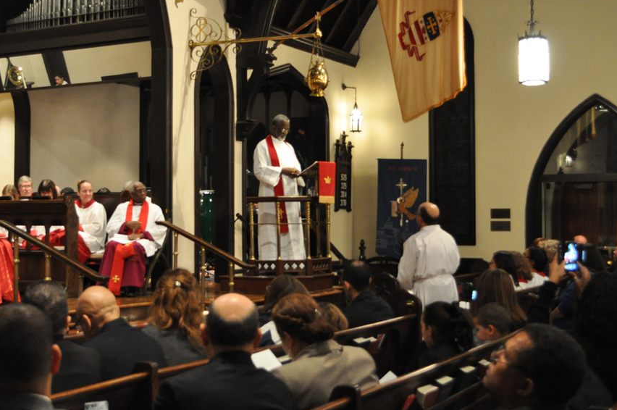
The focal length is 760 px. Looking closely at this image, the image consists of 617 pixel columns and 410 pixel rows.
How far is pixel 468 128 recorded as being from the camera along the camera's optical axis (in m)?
12.1

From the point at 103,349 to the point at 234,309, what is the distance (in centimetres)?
85

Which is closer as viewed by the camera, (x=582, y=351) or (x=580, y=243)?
(x=582, y=351)

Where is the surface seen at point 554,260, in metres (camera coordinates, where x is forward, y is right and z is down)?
(6.60, 2.09, 0.47)

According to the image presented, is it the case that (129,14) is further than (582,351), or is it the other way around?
(129,14)

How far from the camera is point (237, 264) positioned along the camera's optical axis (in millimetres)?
7014

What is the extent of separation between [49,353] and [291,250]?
21.7ft

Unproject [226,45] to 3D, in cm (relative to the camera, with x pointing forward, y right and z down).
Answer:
(902, -98, -190)

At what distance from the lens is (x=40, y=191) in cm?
897

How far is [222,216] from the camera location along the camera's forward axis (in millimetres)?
9375

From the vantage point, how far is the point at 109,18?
9.25 m

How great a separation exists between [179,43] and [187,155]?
4.20 ft

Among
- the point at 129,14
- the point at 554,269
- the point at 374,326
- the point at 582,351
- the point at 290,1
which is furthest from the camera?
the point at 290,1

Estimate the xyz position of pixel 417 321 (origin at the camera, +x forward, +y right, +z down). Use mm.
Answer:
(5122, 721, 774)

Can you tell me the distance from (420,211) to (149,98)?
7.22 m

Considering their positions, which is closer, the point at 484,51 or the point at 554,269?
the point at 554,269

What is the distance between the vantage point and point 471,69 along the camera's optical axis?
1213 centimetres

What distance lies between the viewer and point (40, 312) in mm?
1711

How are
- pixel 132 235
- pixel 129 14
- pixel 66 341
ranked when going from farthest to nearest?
pixel 129 14, pixel 132 235, pixel 66 341

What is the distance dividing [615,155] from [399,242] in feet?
11.3

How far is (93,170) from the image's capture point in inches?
488

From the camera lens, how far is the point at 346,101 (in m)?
12.9

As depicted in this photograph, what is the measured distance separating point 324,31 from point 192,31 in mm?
3967
